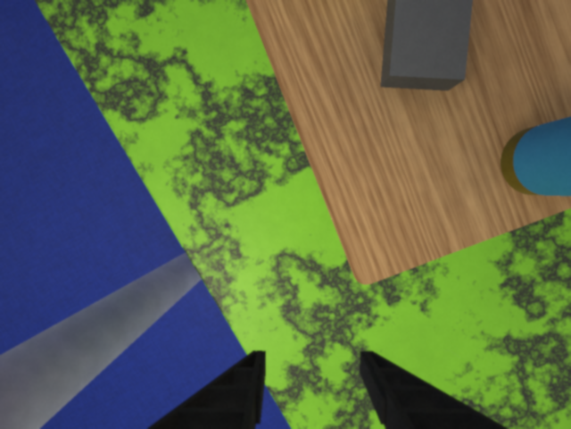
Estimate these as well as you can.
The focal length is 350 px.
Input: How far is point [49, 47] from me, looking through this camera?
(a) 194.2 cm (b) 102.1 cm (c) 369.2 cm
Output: b
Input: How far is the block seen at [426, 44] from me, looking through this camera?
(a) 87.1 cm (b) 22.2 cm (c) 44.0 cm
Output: b
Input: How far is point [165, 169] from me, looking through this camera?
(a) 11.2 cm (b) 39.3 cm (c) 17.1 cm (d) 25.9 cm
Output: d
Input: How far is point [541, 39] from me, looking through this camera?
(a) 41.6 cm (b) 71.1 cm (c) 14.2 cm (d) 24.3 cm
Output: d
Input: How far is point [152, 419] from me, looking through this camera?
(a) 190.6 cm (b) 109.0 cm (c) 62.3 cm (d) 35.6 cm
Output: b
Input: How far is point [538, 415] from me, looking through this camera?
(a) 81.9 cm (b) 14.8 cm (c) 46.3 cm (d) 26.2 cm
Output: d
